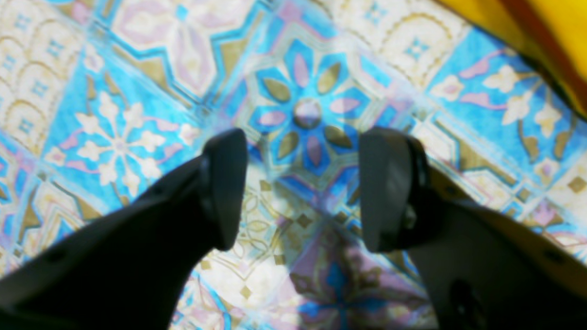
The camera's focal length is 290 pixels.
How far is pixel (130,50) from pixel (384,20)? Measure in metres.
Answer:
0.143
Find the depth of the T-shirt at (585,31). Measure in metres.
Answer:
0.119
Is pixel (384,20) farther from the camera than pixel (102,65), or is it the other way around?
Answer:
pixel (102,65)
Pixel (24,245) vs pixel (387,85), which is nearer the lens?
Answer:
pixel (387,85)
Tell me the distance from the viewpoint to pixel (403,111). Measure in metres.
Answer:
0.150
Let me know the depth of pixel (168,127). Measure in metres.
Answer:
0.178
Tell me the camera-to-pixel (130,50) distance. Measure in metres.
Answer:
0.171
